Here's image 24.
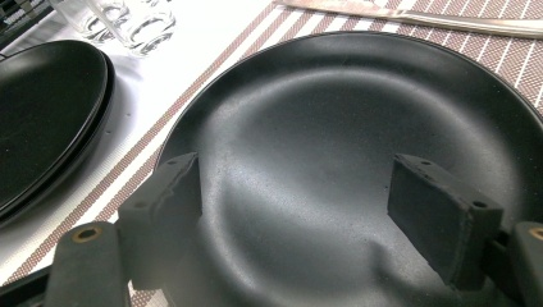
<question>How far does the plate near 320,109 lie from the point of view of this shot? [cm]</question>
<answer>19</answer>
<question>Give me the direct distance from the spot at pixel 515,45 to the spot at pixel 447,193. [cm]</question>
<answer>19</answer>
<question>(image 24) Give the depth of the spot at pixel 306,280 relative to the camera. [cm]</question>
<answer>14</answer>
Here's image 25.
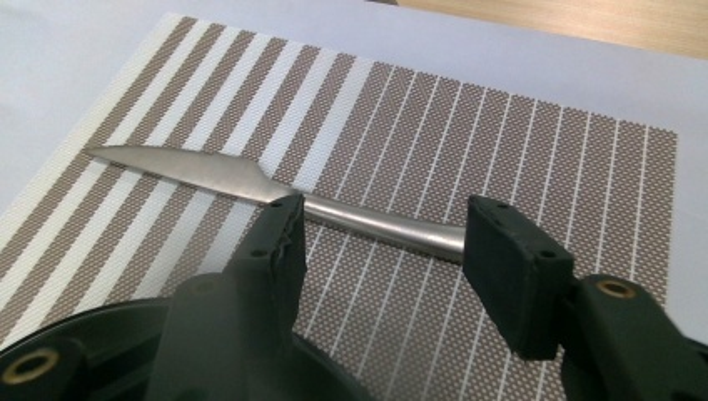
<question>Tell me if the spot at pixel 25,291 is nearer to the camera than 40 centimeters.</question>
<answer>yes</answer>
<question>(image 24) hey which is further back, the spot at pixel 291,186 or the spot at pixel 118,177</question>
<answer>spot at pixel 118,177</answer>
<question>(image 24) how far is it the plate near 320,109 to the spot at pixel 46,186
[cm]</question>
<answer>20</answer>
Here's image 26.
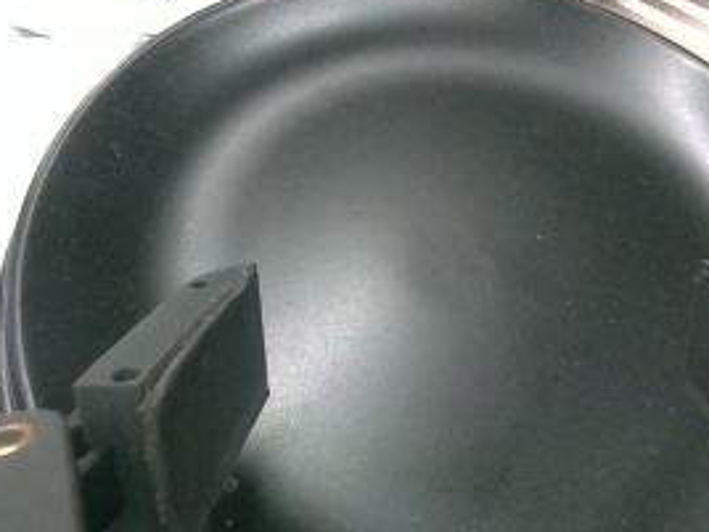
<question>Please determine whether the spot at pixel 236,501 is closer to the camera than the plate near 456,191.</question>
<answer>yes</answer>
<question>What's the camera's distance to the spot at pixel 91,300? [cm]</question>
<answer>13</answer>
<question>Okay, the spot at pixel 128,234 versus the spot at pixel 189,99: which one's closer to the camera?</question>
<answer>spot at pixel 128,234</answer>
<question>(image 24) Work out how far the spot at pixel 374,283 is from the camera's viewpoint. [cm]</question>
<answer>13</answer>
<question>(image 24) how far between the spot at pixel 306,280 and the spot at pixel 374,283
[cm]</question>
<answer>3</answer>
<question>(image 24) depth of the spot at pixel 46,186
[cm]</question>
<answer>19</answer>
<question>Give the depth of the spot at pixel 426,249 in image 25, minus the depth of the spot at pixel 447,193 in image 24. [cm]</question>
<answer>8</answer>
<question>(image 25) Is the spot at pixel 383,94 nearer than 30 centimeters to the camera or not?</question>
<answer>yes</answer>
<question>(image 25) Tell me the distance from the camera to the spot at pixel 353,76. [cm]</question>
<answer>20</answer>
